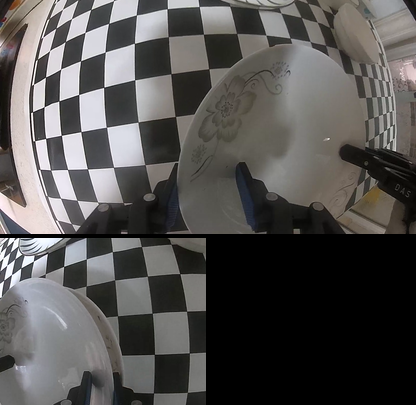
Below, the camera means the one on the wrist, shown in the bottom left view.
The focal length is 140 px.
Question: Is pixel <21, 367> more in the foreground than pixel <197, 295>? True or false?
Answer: False

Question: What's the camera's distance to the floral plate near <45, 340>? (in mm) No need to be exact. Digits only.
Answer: 176

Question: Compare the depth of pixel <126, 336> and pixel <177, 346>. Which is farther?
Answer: pixel <126, 336>

